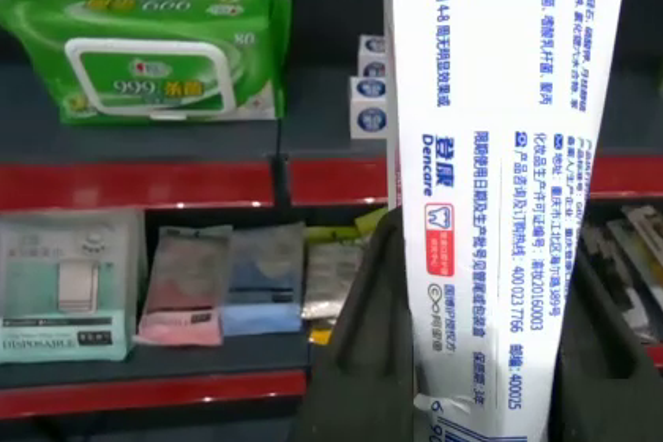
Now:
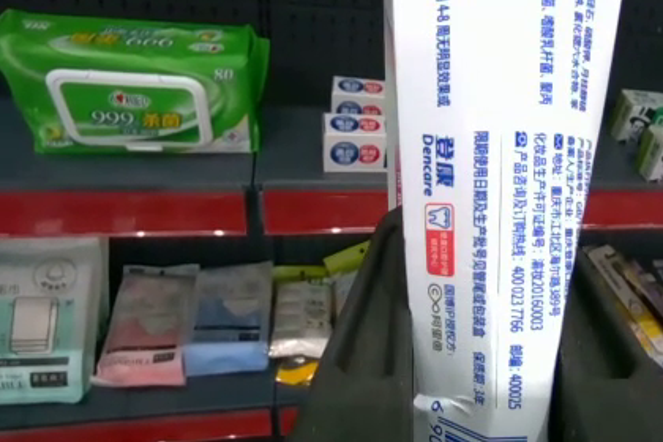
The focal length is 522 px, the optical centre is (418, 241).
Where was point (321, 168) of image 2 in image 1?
[348, 135]
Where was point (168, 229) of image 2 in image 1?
[198, 200]
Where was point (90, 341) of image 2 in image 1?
[131, 302]
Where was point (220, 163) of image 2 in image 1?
[245, 131]
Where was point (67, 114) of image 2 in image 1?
[89, 84]
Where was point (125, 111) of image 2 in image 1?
[146, 80]
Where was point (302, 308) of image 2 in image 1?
[334, 270]
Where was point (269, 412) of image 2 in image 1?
[303, 372]
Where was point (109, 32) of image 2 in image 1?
out of view
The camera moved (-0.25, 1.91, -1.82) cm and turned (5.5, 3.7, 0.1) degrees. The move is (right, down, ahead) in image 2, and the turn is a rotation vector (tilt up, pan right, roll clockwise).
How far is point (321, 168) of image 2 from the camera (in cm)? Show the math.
Match in image 1: (348, 135)
Lens distortion: small
Without the rotation = (348, 135) rotated by (-5.5, -3.7, -0.1) degrees = (314, 186)
Disparity in y = 186 - 168 = 18 px
Pixels from centre = 186 - 241 = -55 px
Depth = (focal length * move down - pixels from centre * move ahead) / disparity = (522 * 1.91 - (-55) * (-1.82)) / 18 = (997.02 - 100.1) / 18 = 896.92 / 18 = 49.8 cm
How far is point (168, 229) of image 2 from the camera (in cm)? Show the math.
Match in image 1: (198, 200)
Lens distortion: small
Without the rotation = (198, 200) rotated by (-5.5, -3.7, -0.1) degrees = (158, 250)
Disparity in y = 250 - 229 = 21 px
Pixels from centre = 250 - 241 = 9 px
Depth = (focal length * move down - pixels from centre * move ahead) / disparity = (522 * 1.91 - 9 * (-1.82)) / 21 = (997.02 - (-16.38)) / 21 = 1013.4 / 21 = 48.3 cm
